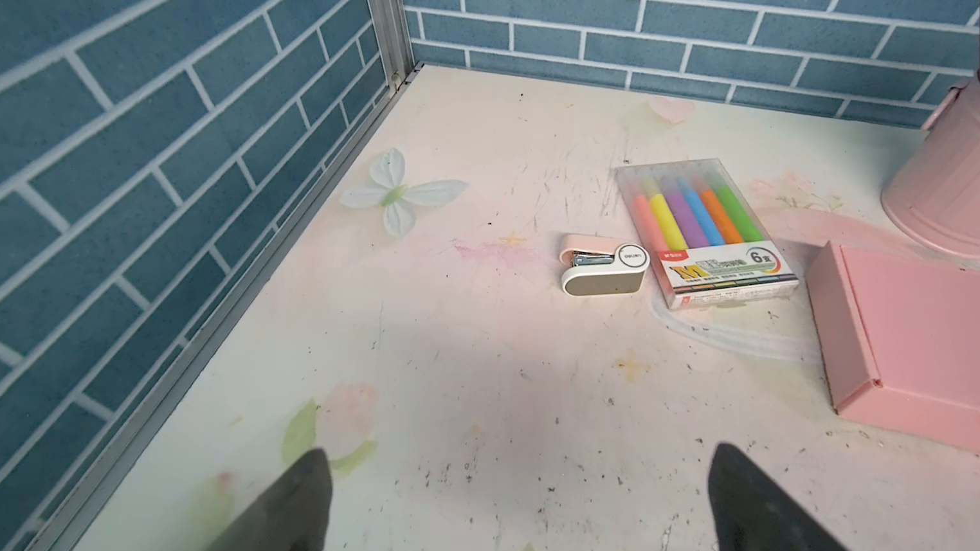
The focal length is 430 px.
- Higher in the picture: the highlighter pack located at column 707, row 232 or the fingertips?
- The highlighter pack located at column 707, row 232.
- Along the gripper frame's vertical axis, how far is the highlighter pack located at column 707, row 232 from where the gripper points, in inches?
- 3.5 inches down.
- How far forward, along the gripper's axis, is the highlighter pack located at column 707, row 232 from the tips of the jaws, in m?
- Approx. 0.256 metres.
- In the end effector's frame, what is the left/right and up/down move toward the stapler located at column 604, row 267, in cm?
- 7.0 centimetres right and 9.2 centimetres down.
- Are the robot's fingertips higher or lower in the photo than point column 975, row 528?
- Higher.
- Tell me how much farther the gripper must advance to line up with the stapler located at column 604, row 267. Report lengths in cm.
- Approx. 21.3 centimetres.
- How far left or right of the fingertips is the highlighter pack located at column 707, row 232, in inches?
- 6.5 inches right.
